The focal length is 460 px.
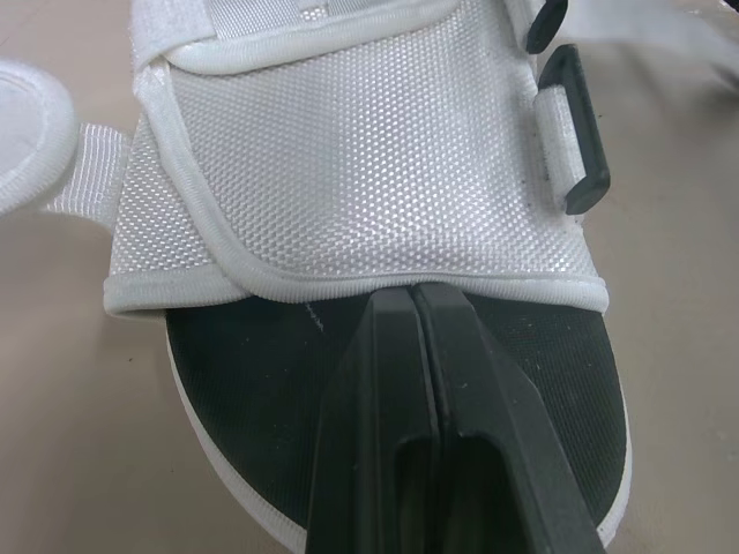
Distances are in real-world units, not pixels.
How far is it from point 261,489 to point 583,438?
67mm

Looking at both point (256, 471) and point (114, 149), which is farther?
point (114, 149)

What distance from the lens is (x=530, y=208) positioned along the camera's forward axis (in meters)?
0.100

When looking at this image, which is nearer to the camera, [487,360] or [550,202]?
[487,360]

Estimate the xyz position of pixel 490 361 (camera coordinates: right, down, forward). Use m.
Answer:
(0.017, 0.012, 0.065)

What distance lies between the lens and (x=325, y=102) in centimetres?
10.8

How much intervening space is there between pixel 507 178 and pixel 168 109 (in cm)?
8.4

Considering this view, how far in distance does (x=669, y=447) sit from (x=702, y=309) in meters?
0.049

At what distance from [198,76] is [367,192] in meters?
0.056

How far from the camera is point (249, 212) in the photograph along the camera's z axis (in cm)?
9.8

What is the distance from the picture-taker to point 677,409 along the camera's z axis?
11.7 cm

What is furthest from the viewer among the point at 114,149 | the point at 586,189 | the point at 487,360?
the point at 114,149

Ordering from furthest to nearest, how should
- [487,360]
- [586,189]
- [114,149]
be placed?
[114,149]
[586,189]
[487,360]

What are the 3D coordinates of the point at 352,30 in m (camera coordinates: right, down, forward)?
(-0.005, -0.062, 0.112)

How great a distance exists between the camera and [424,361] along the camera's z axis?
0.208 ft

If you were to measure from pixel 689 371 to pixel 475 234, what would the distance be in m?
0.080

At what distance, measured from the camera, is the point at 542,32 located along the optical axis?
10.9 cm

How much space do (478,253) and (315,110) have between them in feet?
0.168

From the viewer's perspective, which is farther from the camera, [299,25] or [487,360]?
[299,25]

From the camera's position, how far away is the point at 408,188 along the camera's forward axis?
0.321ft

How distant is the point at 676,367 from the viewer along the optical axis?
0.125 m

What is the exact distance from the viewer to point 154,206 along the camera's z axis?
0.105m

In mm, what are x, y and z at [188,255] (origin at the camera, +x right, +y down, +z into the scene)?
(-40, -5, 99)
